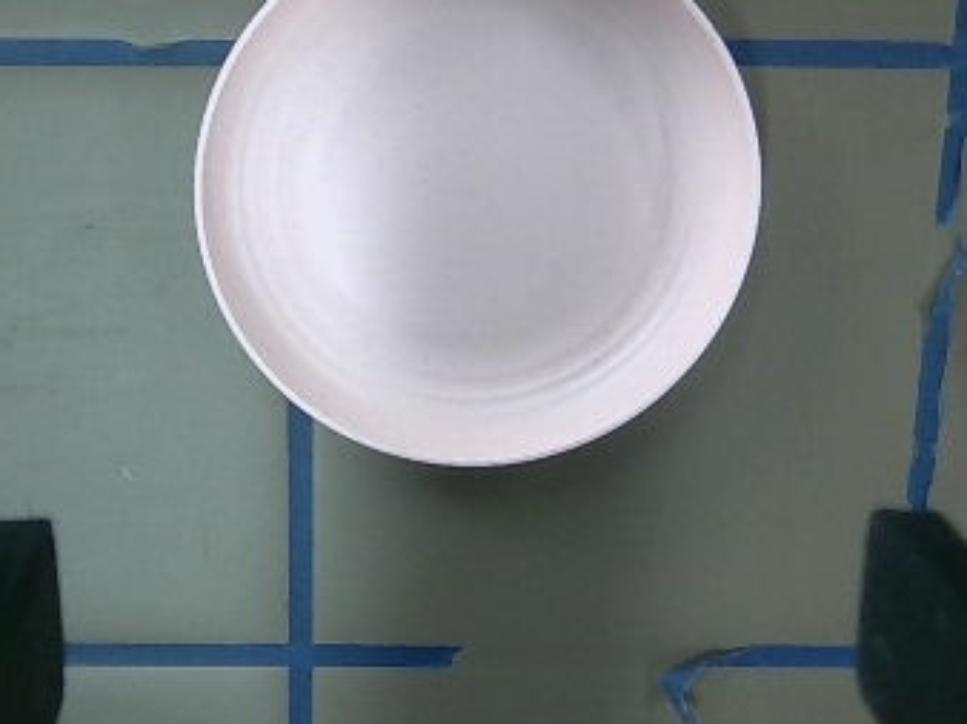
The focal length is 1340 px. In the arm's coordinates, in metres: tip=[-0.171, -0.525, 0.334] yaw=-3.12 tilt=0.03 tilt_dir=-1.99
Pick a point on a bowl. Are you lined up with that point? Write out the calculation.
Bowl: at (482, 178)
Where the gripper would land: (401, 169)
Offset right in the picture ≈ 0.029 m
Offset up in the picture ≈ -0.004 m
Picture right, in the arm's axes = (cos(yaw), sin(yaw)) = (cos(-3.12), sin(-3.12)) = (-1.000, -0.022)
Picture up, in the arm's axes = (-sin(yaw), cos(yaw)) = (0.022, -1.000)
Move = offset right × picture right + offset up × picture up = 0.029 × (-1.000, -0.022) + (-0.004) × (0.022, -1.000) = (-0.029, 0.003) m
New position = tip + move = (-0.171, -0.525) + (-0.029, 0.003) = (-0.200, -0.522) m
Length of the move = √((-0.029)² + 0.003²) = 0.029 m
Lined up (within 0.02 m)? 0.029 ≥ 0.02, so no
